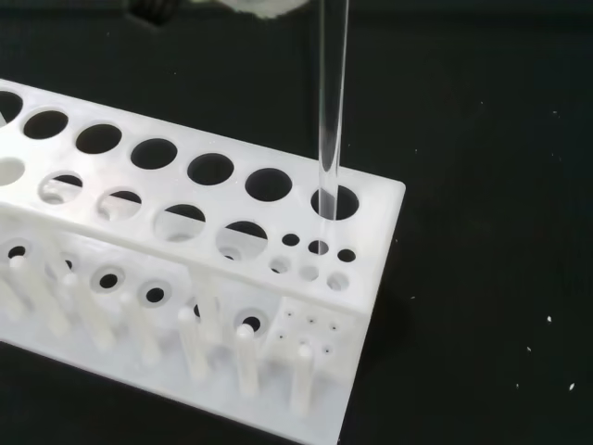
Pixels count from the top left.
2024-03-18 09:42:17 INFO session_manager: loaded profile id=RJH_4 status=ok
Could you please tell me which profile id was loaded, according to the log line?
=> RJH_4
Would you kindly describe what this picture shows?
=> A clear, thin tube or rod is held upright over a hole at the end of a plastic rack with rows of round holes and upright pegs.
For the log: distance between the surface at 281,191 and the surface at 512,383?
=> 17.4 cm
Determine whether the white test tube rack at 212,250 or the surface at 99,246 is closer to the camera.
=> The white test tube rack at 212,250
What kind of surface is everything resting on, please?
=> A dark, nearly black surface
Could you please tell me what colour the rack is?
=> The rack is white.
Give me the depth of the surface at 133,63.
=> 43.4 cm
In the actual world, the white test tube rack at 212,250 is how far from the surface at 202,190?
=> 3.3 cm
